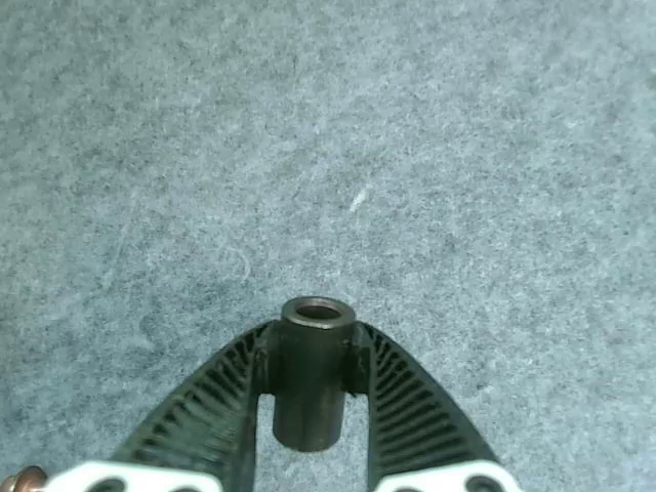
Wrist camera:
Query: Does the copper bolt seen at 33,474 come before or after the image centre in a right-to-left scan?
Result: After.
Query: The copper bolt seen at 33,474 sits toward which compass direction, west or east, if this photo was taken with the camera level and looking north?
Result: West.
